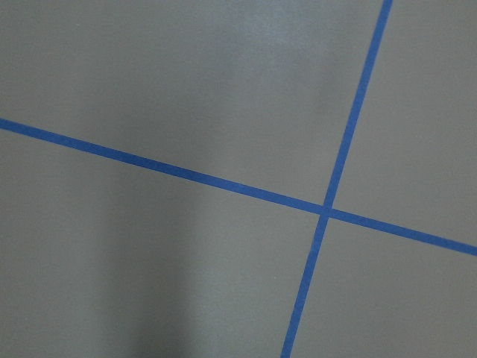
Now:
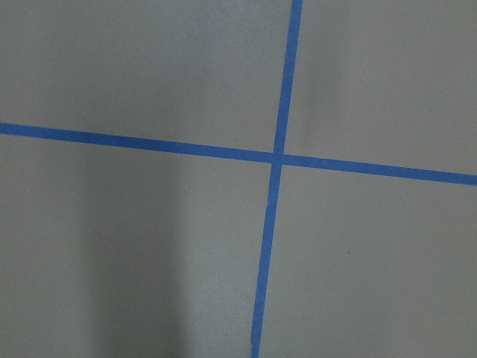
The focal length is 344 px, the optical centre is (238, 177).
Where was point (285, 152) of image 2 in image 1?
[333, 207]
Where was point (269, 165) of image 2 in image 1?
[317, 216]
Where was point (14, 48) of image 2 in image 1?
[112, 80]
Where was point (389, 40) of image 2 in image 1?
[437, 123]
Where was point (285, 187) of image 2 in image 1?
[328, 238]
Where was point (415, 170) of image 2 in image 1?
[445, 240]
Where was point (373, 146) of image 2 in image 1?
[411, 213]
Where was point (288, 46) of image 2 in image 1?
[349, 115]
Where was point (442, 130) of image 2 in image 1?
[473, 208]
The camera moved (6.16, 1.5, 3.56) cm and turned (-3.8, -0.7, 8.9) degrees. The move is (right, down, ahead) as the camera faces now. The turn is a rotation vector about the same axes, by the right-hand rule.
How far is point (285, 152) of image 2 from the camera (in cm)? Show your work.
In image 1: (333, 207)
Lens distortion: small
Corrected for the turn = (333, 207) rotated by (3.8, 0.7, -8.9) degrees = (339, 169)
Disparity in x = 339 − 285 = 54 px
Pixels from centre = 339 − 238 = 101 px
Depth = (focal length × move right − pixels from centre × move ahead) ÷ disparity = (344 × 6.16 − 101 × 3.56) ÷ 54 = (2119.04 − 359.56) ÷ 54 = 1759.48 ÷ 54 = 32.6 cm
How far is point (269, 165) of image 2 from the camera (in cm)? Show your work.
In image 1: (317, 216)
Lens distortion: small
Corrected for the turn = (317, 216) rotated by (3.8, 0.7, -8.9) degrees = (324, 180)
Disparity in x = 324 − 269 = 55 px
Pixels from centre = 324 − 238 = 86 px
Depth = (focal length × move right − pixels from centre × move ahead) ÷ disparity = (344 × 6.16 − 86 × 3.56) ÷ 55 = (2119.04 − 306.16) ÷ 55 = 1812.88 ÷ 55 = 33.0 cm
